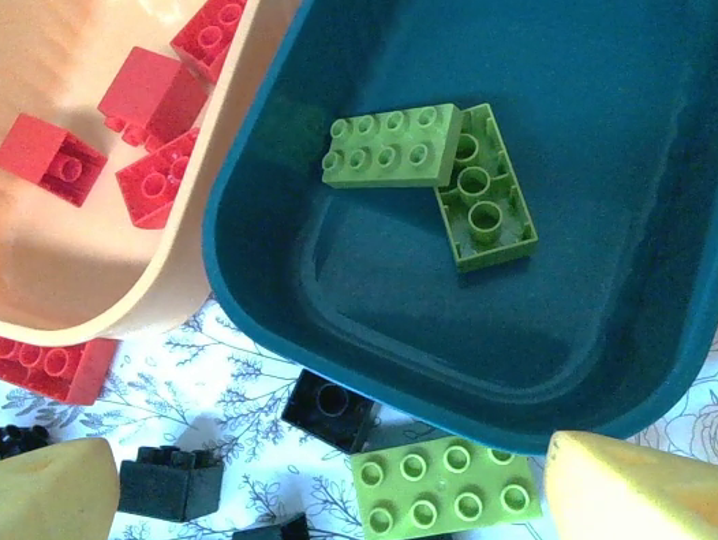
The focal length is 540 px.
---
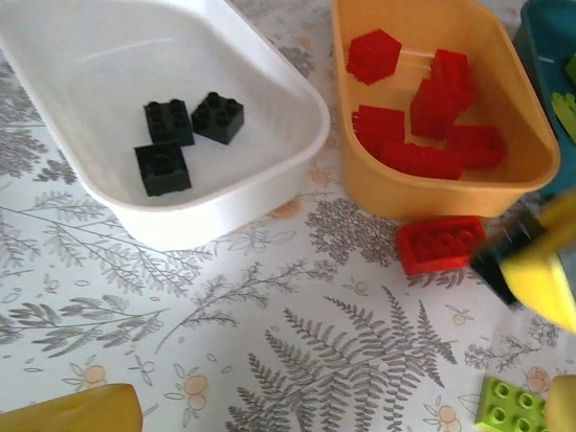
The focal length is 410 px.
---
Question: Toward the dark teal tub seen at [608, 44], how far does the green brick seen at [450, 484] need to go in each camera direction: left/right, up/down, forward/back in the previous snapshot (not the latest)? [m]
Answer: 0.084 to the right; 0.179 up; 0.050 forward

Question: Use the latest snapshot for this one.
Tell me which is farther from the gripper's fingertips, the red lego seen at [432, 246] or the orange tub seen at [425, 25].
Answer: orange tub

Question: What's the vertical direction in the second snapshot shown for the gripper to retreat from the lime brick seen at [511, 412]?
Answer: up

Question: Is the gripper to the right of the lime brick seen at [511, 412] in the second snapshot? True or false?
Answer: False

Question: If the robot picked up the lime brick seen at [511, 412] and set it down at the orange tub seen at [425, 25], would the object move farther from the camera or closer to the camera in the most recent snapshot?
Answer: farther

